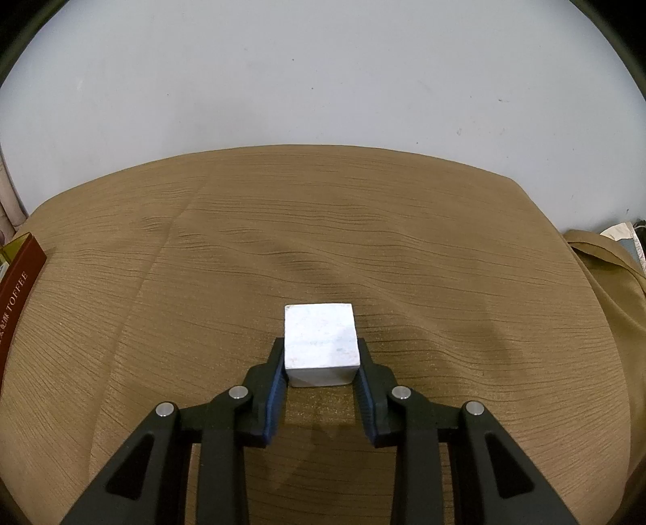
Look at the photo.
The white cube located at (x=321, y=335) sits 0.100 meters from the camera.
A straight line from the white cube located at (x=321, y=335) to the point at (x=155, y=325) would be 0.123 meters long.
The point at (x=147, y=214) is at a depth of 0.228 meters.
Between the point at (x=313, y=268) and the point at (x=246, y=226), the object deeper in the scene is the point at (x=246, y=226).
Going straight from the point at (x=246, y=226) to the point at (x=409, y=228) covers 0.142 meters.
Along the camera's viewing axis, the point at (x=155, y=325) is 0.141 meters out.
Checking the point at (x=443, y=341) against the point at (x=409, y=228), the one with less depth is the point at (x=443, y=341).
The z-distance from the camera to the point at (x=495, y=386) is 0.109 meters.
